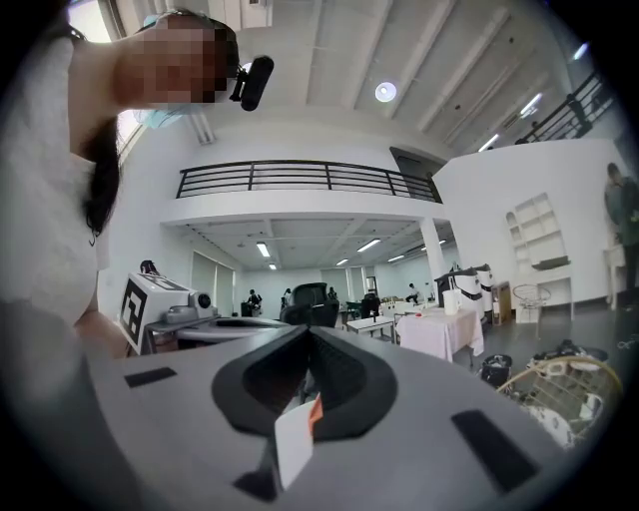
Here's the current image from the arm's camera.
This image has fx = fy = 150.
the spot at pixel [235, 146] camera range ... 2.57 meters.
the spot at pixel [394, 280] camera range ... 5.61 meters.
the spot at pixel [342, 141] camera range ... 3.04 meters.
the spot at pixel [259, 192] camera range ... 2.29 meters.
the spot at pixel [282, 148] camera range ... 2.72 meters.
the spot at pixel [306, 188] camera range ... 2.70 meters.
